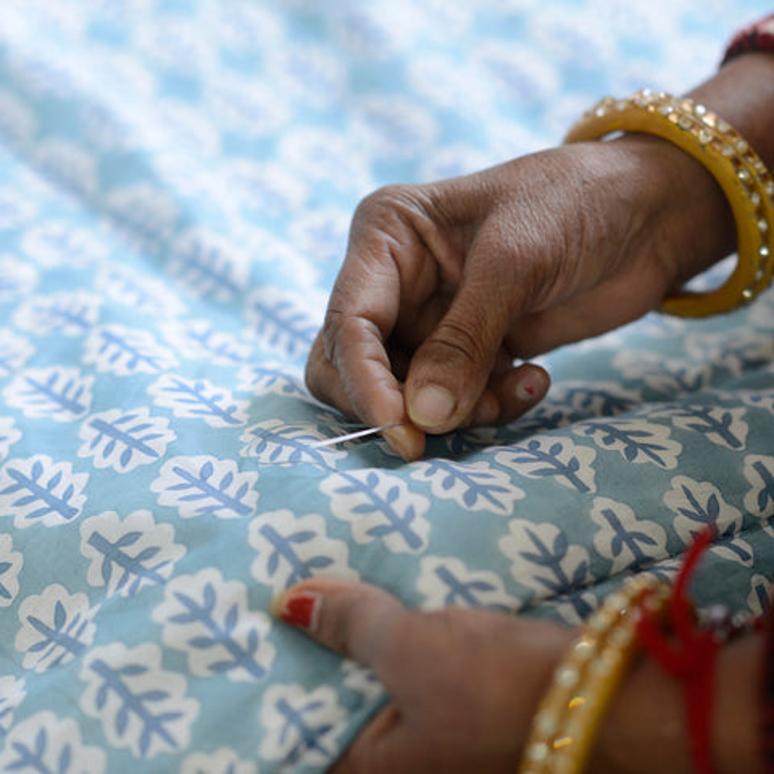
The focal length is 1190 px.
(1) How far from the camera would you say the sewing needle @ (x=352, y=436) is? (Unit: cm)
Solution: 27.1 cm
